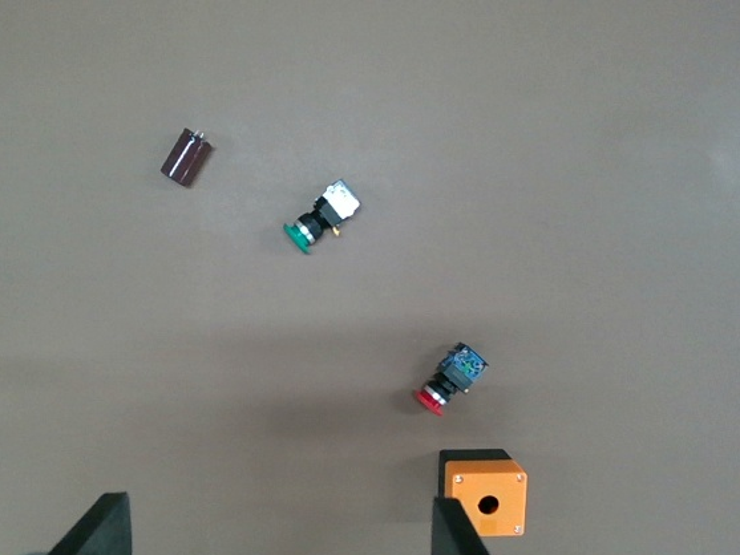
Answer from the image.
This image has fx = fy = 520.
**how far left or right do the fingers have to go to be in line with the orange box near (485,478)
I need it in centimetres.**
Lining my fingers up with the orange box near (485,478) takes a sideways move of 18.5 cm right.

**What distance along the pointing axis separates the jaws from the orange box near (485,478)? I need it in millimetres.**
Only counting the approach direction, the orange box near (485,478) is forward of the fingertip plane by 347 mm.

